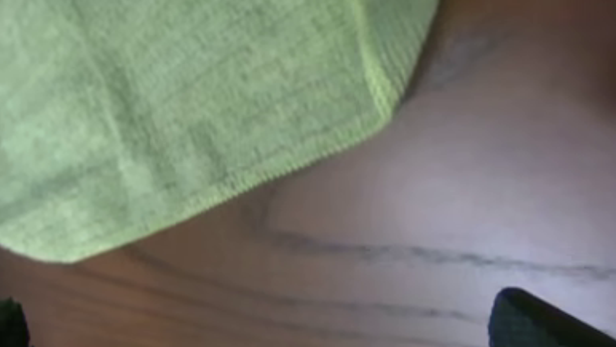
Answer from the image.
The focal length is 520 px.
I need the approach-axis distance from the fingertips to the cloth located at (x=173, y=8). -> Roughly 4.5 in
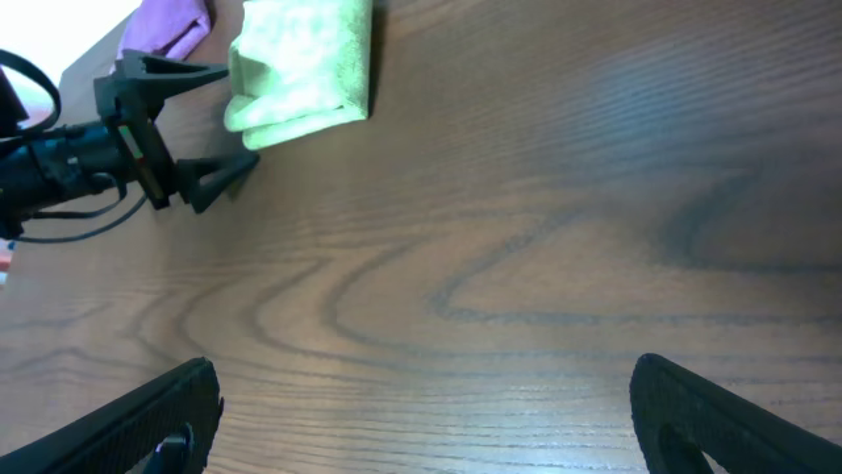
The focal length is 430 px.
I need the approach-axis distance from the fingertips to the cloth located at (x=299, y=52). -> Roughly 12.8 in
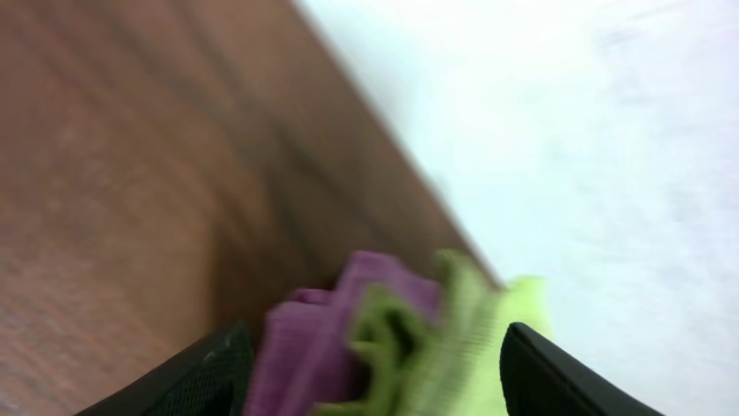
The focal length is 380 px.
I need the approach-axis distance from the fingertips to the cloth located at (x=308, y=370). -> Roughly 1.9 in
